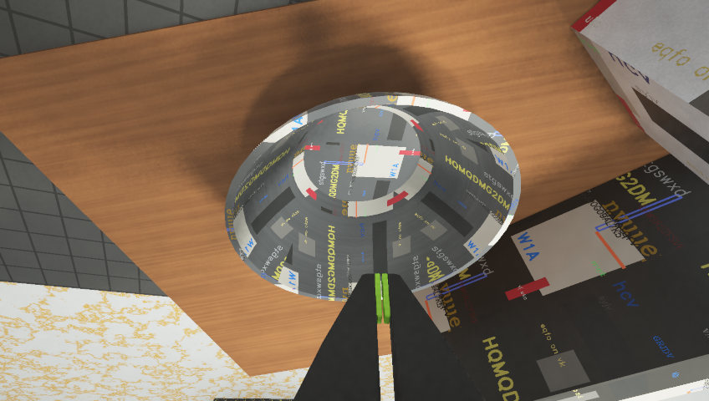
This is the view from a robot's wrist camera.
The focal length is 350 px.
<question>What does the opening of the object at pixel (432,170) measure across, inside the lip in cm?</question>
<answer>11</answer>
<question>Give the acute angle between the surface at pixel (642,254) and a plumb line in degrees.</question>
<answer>0</answer>
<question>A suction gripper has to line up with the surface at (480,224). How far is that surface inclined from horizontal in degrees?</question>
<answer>64</answer>
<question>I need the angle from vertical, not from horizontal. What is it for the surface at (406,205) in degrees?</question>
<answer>35</answer>
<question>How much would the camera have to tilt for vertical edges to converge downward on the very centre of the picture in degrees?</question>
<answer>45</answer>
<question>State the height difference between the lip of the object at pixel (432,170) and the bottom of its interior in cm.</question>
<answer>5</answer>
